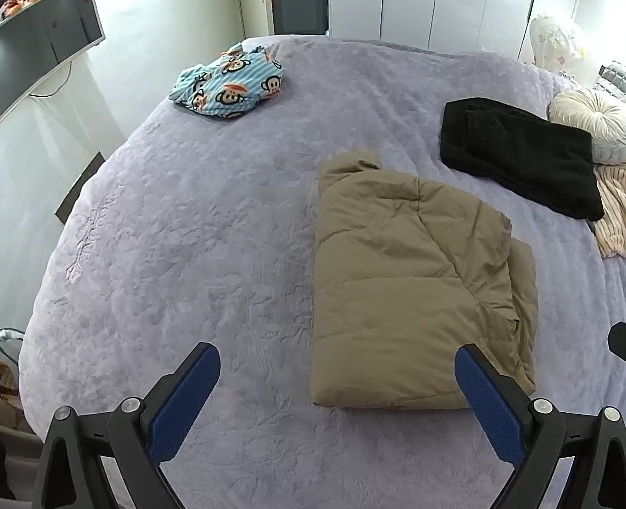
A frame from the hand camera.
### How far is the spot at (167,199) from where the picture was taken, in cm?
53.4

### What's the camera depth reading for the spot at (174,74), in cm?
132.9

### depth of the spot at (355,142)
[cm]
62.2

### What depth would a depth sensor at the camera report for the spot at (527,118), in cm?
54.1

